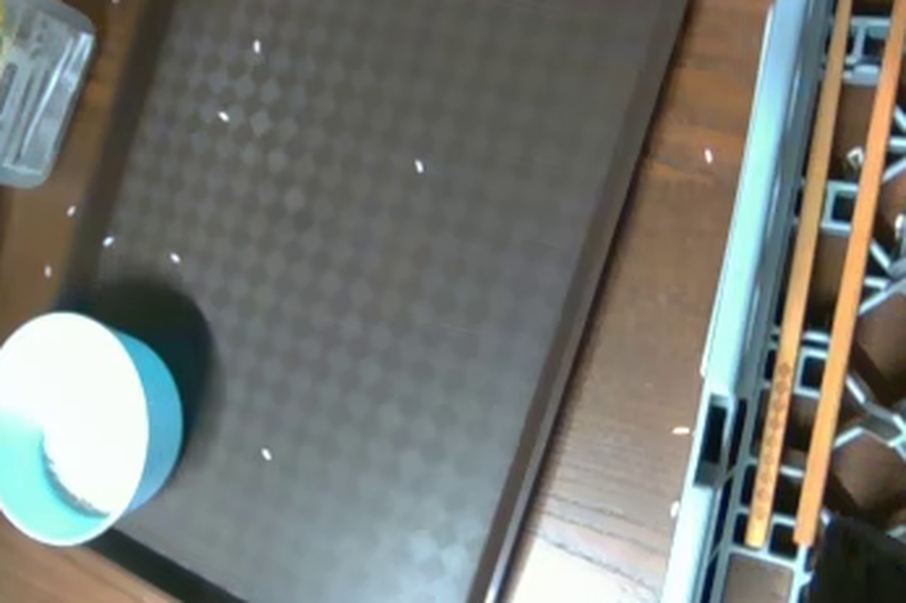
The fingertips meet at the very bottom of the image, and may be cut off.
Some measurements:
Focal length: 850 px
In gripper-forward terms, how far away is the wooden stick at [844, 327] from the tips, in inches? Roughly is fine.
8 inches.
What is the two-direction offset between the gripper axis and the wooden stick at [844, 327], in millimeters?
172 millimeters to the right and 76 millimeters down.
